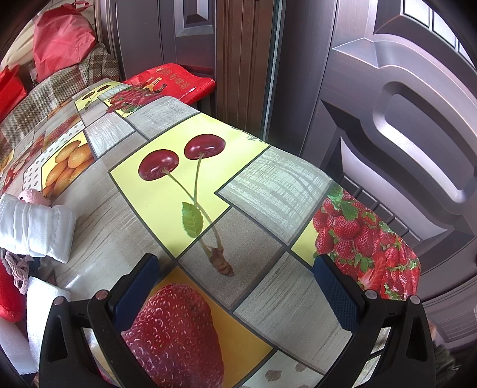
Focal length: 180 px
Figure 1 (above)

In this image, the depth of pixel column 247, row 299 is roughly 4 inches.
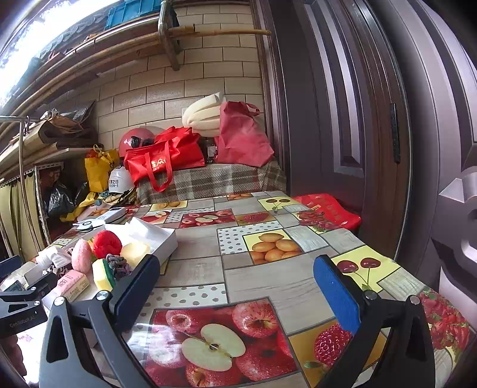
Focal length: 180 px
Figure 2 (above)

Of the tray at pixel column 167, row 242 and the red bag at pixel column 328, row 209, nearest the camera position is the tray.
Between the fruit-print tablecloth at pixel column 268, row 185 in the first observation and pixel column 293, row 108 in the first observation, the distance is 13 inches.
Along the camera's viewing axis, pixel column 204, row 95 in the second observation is 42 inches out.
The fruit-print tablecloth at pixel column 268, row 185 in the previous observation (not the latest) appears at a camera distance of 5 inches.
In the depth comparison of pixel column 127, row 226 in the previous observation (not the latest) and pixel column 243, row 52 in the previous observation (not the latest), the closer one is pixel column 127, row 226 in the previous observation (not the latest).
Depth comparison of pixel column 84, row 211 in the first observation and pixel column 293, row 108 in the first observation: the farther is pixel column 293, row 108 in the first observation.
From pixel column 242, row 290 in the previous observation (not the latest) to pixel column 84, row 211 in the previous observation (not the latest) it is 6 inches.
